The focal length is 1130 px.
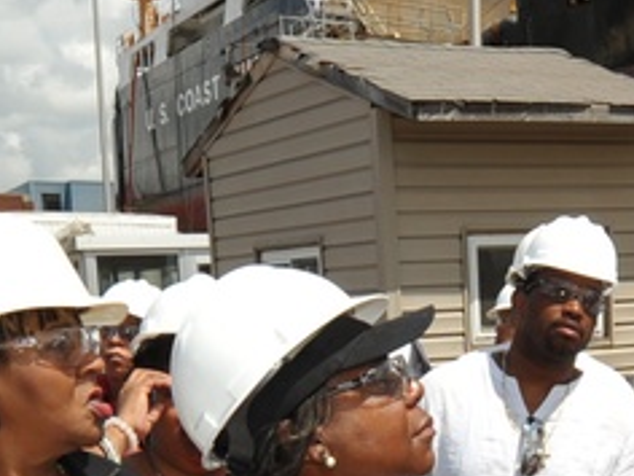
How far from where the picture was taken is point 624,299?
7.62m

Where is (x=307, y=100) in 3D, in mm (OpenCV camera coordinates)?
(-60, -965, 7987)

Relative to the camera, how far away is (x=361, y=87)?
7.07 metres

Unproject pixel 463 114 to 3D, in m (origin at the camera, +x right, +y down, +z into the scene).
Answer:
(0.90, -0.76, 6.90)

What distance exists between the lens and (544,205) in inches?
297

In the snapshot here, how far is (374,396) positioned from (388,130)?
5490 mm

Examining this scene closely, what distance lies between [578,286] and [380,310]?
1315mm

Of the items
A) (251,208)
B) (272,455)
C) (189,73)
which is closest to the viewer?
(272,455)

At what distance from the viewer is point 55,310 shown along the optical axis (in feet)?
6.65

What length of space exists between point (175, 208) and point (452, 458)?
29.3 meters

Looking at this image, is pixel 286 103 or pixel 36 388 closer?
pixel 36 388

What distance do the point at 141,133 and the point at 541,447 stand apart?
3264 cm

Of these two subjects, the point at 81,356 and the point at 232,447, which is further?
the point at 81,356

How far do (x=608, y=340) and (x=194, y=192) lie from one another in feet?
77.9

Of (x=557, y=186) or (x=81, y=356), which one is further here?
(x=557, y=186)

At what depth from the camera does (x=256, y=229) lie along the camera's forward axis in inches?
346

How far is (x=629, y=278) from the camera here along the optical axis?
7.68 meters

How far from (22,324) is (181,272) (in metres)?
12.1

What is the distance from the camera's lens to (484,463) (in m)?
3.10

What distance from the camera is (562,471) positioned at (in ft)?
10.00

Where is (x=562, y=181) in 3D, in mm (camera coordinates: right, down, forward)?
(1680, -384, 7603)

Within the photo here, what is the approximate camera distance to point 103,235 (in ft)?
45.2

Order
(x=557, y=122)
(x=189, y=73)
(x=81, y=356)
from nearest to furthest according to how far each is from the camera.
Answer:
(x=81, y=356) < (x=557, y=122) < (x=189, y=73)
